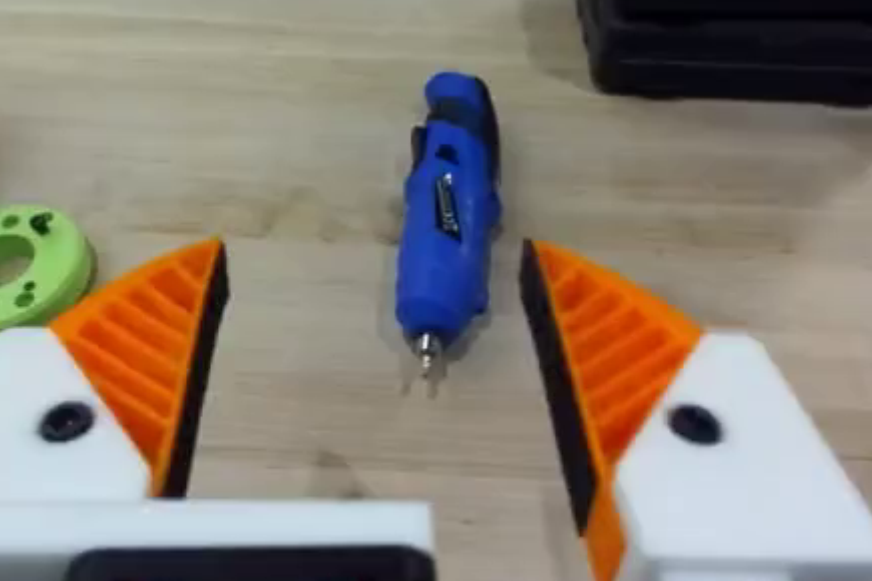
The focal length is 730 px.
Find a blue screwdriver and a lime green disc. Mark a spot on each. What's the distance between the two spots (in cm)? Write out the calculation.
Blue screwdriver: pixel (454, 181), depth ≈ 41.5 cm
Lime green disc: pixel (9, 265), depth ≈ 42.4 cm
Offset across the image ≈ 26.1 cm
Depth offset = 42.4 − 41.5 = 0.9 cm
Straight-line distance = √(offset across the image² + depth offset²) = √(26.1² + 0.9²) = 26.1 cm
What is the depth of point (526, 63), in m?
0.556
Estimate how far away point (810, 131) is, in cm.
50.5
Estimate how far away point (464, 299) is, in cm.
36.8
